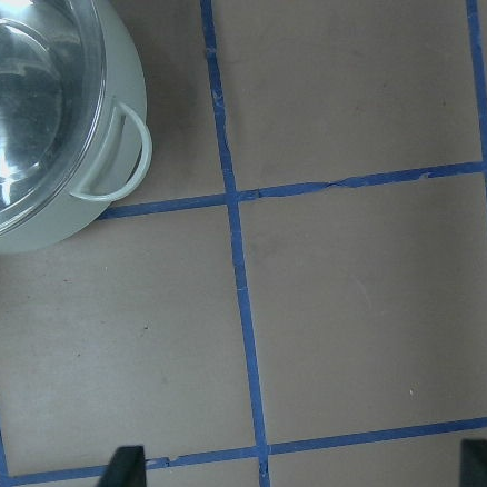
To reach the pot handle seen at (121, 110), how far do I go left or right, up or down, forward or back? Reply in plain English.
The move that takes the tool tip to the pot handle, in its own frame, is 107 millimeters left, 146 millimeters up and 202 millimeters forward.
Compute the up-down displacement of the lid seen at (3, 75) from the gripper's pointing axis in the tool frame. Reply in plain English.
In tool coordinates, the vertical delta from the gripper's pointing axis to the lid seen at (3, 75) is 193 millimeters up.
what's the forward distance to the lid seen at (3, 75) from the fingertips along the tool axis
Reply in plain English.
Along the gripper's pointing direction, the lid seen at (3, 75) lies ahead of the fingertips by 287 millimeters.
The lid seen at (3, 75) is to the right of the end effector, true? Yes or no?
no
